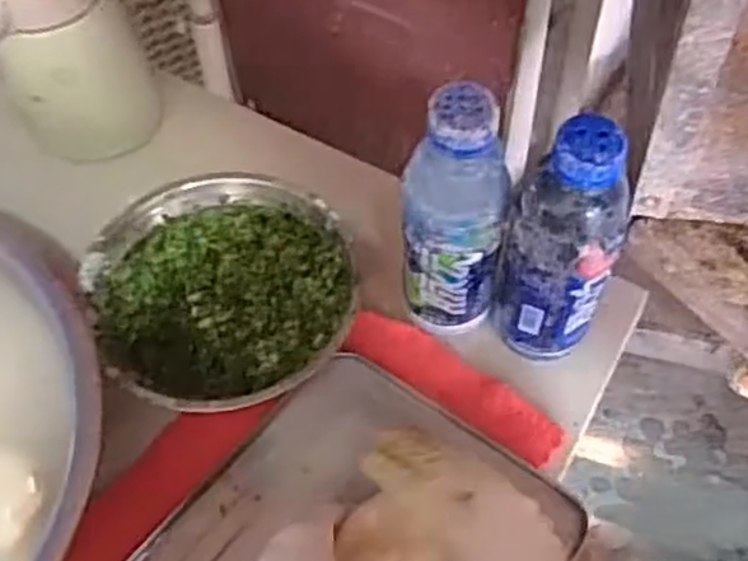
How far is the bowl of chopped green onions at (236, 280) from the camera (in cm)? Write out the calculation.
Endpoints: (82, 285), (357, 285)
True span ≈ 19.9 cm
Apparent span = 357 - 82 = 275 px
Focal length ≈ 830 px
Depth = focal length · true span / apparent span = 830 · 19.9 / 275 = 60.1 cm
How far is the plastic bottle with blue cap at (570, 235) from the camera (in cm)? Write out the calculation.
Endpoints: (600, 114), (531, 358)
True span ≈ 16.8 cm
Apparent span = √((600 - 531)² + (358 - 114)²) = 254 px
Depth = focal length · true span / apparent span = 830 · 16.8 / 254 = 54.9 cm
